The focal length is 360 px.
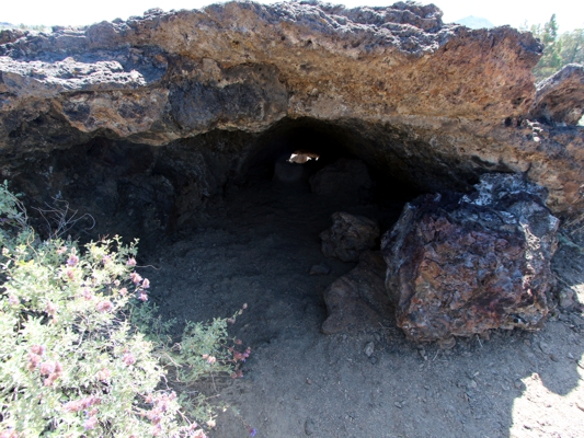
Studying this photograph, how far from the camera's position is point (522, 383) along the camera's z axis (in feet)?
8.60

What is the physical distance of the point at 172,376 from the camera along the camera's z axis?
2.65 metres

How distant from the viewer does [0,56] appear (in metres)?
2.19

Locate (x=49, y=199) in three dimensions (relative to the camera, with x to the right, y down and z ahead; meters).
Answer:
(-2.00, -0.16, 3.05)

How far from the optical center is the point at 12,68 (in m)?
2.07

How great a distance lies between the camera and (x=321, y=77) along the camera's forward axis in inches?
106

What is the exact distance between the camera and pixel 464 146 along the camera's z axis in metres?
2.99

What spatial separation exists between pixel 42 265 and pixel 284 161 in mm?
4564

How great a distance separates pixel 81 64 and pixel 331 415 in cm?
281

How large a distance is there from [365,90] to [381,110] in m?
0.22

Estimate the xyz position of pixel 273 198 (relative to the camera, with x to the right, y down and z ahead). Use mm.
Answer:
(-262, -285, 5135)

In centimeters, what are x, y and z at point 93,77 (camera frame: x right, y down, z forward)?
(-118, -85, 220)

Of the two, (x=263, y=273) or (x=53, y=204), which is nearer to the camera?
(x=53, y=204)

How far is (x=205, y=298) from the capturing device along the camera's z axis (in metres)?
3.41

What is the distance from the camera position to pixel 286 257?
3945 millimetres

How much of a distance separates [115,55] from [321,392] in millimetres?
2698

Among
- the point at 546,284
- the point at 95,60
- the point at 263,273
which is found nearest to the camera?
the point at 95,60

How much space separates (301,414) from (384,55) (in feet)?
8.21

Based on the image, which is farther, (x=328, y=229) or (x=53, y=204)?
(x=328, y=229)

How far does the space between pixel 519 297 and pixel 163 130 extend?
2850 mm

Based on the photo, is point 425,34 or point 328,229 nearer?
point 425,34

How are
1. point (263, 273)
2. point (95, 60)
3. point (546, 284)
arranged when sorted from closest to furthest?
point (95, 60) < point (546, 284) < point (263, 273)

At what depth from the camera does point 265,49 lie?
2.38m
